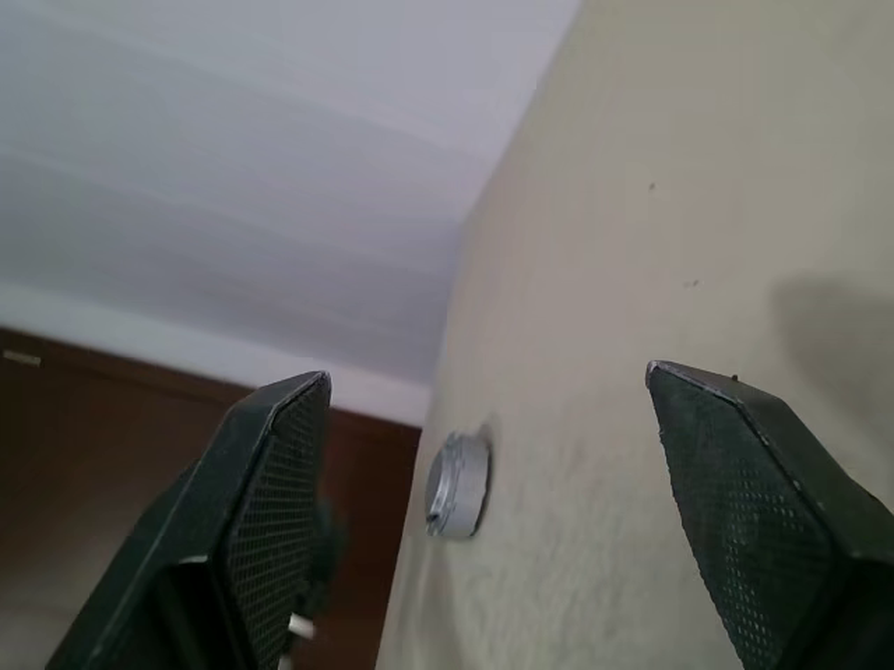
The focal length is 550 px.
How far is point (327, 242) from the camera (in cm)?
98.1
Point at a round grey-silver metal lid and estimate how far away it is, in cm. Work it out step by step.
Pixel: (461, 468)
Opposite edges: (451, 536), (462, 434)
Size in pixels = sqrt((462 - 451)^2 + (536 - 434)^2) = 103 px
Physical size ≈ 7.7 cm
Depth = focal length * physical size / size in pixels = 550 * 7.7 / 103 = 41.1 cm
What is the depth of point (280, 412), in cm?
7.8
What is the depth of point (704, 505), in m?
0.082
